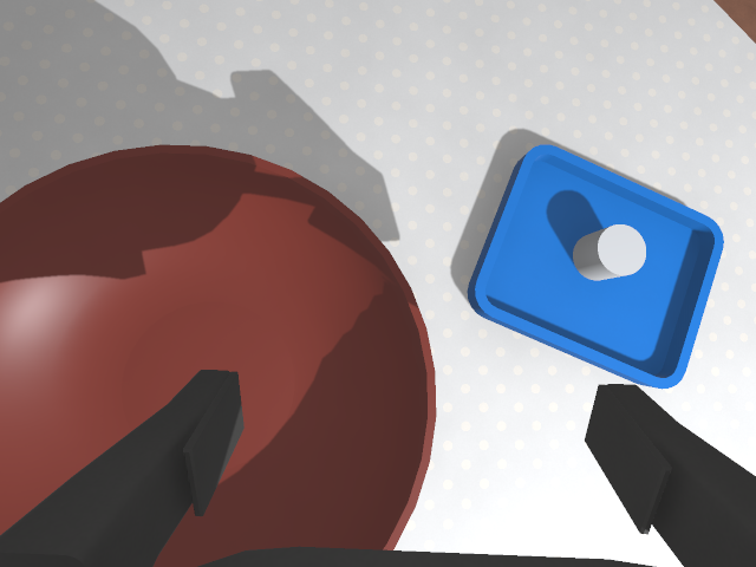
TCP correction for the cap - 8.7 cm right, 2.3 cm up
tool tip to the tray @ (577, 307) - 11.6 cm
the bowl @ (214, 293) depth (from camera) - 18.2 cm
